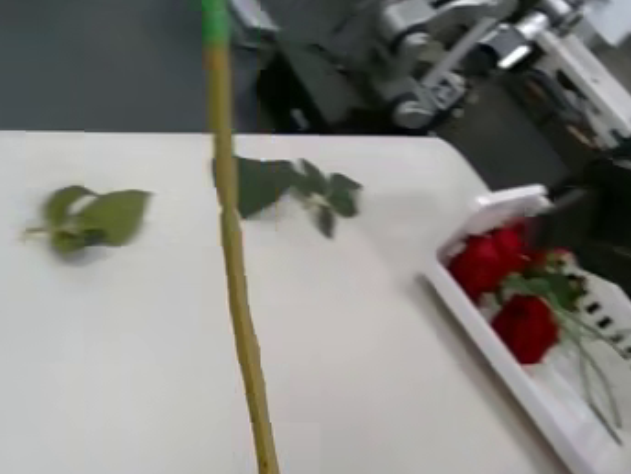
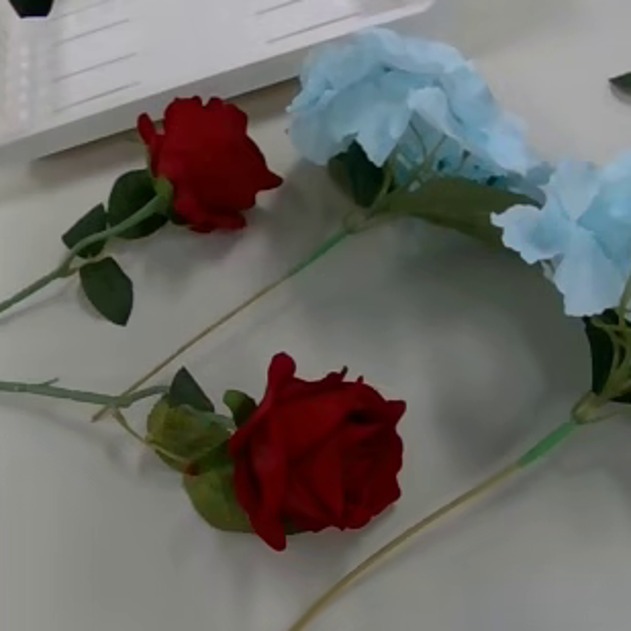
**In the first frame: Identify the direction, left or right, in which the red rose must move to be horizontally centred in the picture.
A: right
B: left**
B

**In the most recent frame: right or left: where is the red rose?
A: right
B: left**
B

